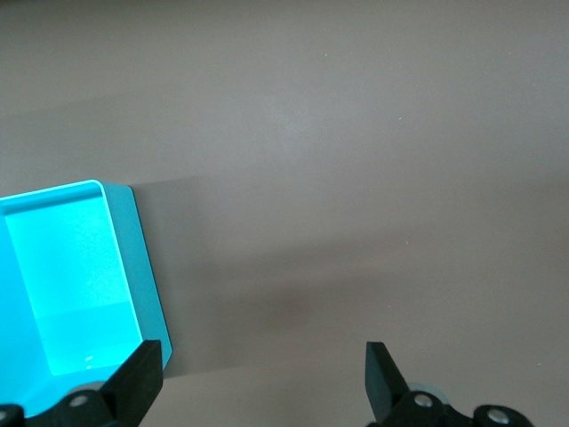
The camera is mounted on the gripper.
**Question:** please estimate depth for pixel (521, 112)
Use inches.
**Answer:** Depth: 21.0 in.

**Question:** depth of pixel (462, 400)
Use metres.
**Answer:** 0.596 m from the camera.

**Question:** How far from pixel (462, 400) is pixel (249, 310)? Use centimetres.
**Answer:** roughly 40.5 cm

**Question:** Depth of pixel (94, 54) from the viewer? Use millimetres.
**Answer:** Estimated at 534 mm.

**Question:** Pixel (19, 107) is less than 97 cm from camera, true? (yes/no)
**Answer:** Yes

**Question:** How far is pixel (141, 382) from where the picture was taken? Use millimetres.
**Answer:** Looks like 130 mm.

